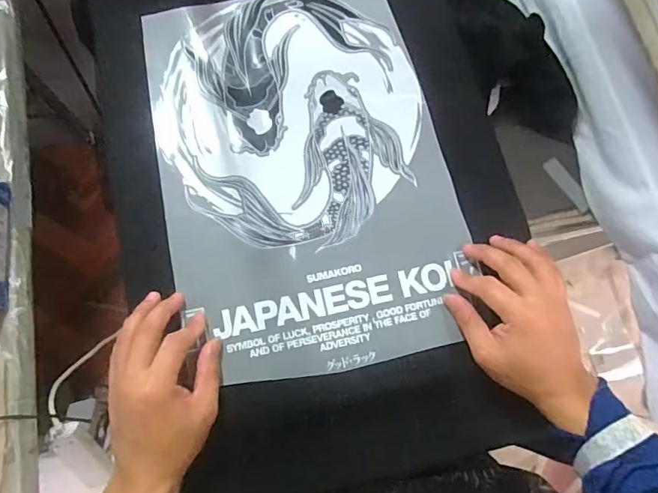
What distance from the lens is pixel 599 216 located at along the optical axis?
1.934 ft

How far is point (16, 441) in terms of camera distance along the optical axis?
54.2 centimetres

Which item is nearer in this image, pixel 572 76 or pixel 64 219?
pixel 572 76

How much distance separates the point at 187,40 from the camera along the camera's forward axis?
508mm

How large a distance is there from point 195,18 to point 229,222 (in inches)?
9.62

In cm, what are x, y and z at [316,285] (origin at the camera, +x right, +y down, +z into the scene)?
(-1.2, 3.7, 46.2)

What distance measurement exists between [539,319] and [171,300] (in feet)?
1.062

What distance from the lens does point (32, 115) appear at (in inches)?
36.94

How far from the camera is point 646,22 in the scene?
1.497 ft

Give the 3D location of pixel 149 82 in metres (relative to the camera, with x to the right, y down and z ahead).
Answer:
(-0.193, -0.178, 0.492)

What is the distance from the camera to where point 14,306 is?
1.887 feet

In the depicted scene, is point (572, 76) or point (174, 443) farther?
point (572, 76)

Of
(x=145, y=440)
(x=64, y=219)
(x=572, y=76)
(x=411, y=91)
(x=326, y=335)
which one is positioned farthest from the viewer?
(x=64, y=219)

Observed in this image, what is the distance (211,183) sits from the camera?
47.7 centimetres

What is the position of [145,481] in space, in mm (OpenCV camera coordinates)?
(-141, 180, 374)

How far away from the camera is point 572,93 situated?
591mm

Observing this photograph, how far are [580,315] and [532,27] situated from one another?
108.4cm

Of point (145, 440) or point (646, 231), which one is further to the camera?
point (646, 231)

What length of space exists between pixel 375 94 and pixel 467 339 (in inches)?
10.65

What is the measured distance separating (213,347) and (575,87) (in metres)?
0.532

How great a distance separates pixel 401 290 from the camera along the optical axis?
0.467m

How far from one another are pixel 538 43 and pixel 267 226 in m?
0.420

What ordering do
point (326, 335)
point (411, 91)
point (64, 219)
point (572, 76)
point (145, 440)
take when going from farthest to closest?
point (64, 219), point (572, 76), point (411, 91), point (326, 335), point (145, 440)
